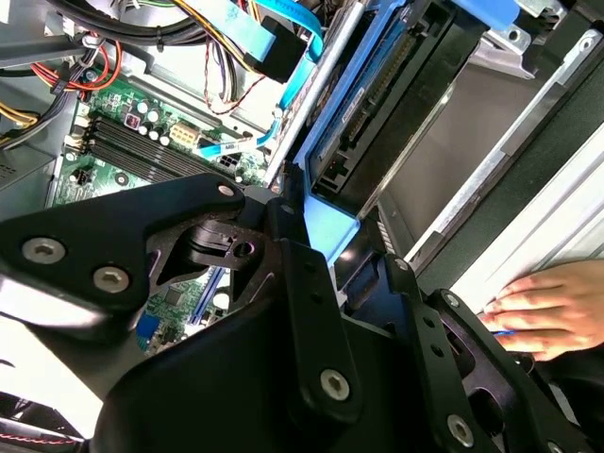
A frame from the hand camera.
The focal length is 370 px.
How far from the camera would you say point x=455, y=273 is?
18 centimeters.

Does point x=486, y=332 fall at a range of less than 20 centimeters from the camera? (Y/N)
Y.

For this image, is the camera closer to point x=437, y=175 or not, when compared with point x=586, y=110? (Y/N)
N.

